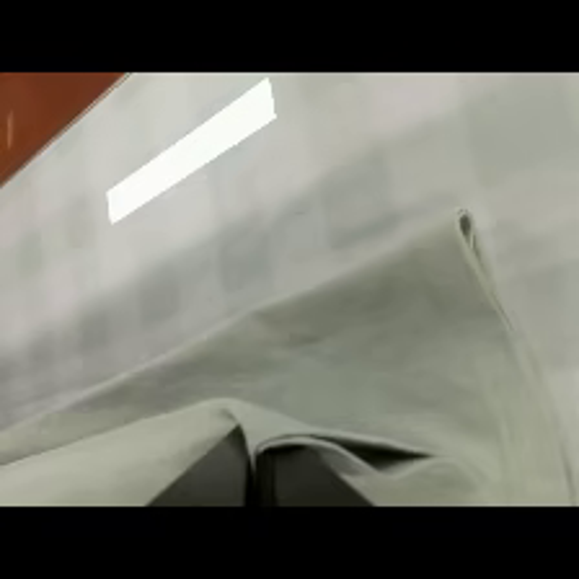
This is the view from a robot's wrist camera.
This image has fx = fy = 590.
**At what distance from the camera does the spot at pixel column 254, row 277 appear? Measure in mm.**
324 millimetres.

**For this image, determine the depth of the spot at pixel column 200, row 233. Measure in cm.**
35.4 centimetres.

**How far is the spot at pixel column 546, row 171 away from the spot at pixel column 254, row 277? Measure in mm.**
151 millimetres.

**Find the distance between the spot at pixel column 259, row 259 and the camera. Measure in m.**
0.322 metres.

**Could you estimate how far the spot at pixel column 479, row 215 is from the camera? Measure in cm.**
24.2 centimetres.

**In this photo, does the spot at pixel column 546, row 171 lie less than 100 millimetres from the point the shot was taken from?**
No.

